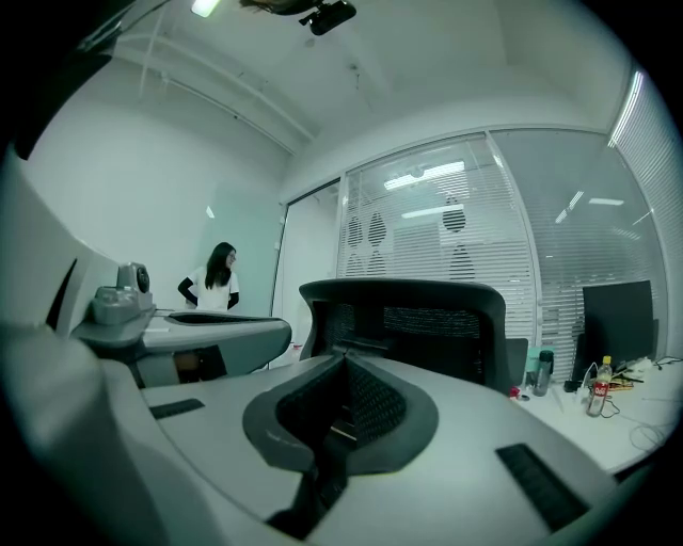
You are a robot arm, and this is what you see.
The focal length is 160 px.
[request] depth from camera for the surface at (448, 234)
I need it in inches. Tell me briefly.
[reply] Roughly 33.8 inches.
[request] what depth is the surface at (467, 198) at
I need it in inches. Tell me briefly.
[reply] Maybe 31.4 inches.
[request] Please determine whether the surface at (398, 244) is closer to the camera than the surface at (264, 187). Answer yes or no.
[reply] yes
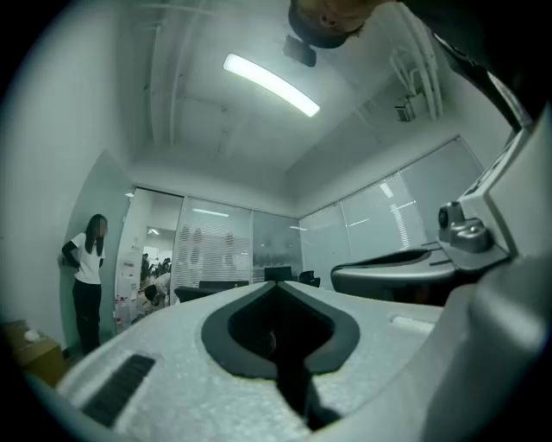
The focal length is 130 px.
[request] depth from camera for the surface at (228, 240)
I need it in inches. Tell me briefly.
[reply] Roughly 87.7 inches.
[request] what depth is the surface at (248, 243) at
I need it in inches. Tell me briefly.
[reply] Maybe 95.0 inches.
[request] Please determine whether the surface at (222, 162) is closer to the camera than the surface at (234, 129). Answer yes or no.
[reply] no
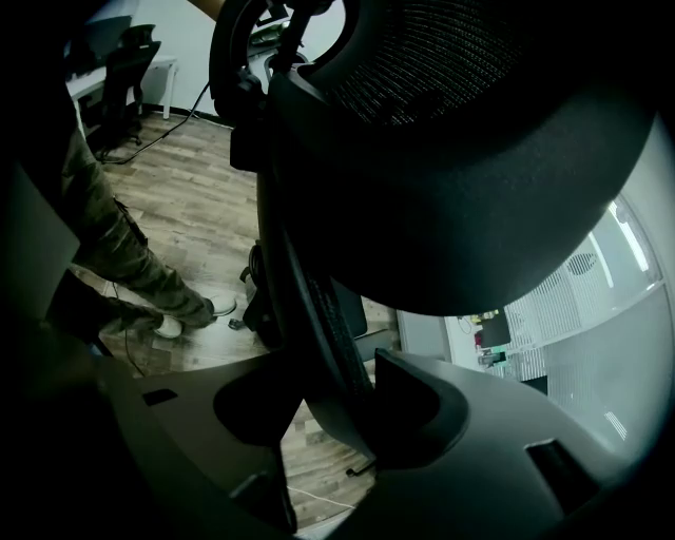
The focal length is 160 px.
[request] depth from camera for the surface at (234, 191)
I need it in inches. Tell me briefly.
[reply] Roughly 44.5 inches.
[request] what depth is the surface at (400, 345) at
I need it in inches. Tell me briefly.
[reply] Maybe 62.0 inches.
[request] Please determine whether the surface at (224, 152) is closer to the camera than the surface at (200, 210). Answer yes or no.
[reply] no
